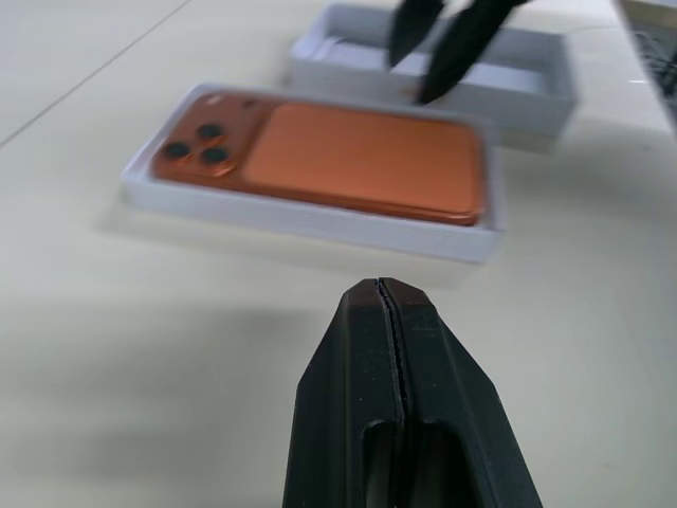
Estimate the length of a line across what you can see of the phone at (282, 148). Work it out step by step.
Physical size ≈ 15.8 cm
Edges: (170, 133), (483, 177)
Apparent size = √((483 − 170)² + (177 − 133)²) = 316 px
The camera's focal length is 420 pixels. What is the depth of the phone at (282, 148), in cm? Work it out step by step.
Depth = focal length × physical size ÷ apparent size = 420 × 15.8 ÷ 316 = 21.0 cm
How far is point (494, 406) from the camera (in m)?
0.061
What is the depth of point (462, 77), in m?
0.227
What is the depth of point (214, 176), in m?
0.193
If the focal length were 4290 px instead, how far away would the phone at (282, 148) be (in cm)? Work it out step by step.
Depth = focal length × physical size ÷ apparent size = 4290 × 15.8 ÷ 316 = 214.5 cm
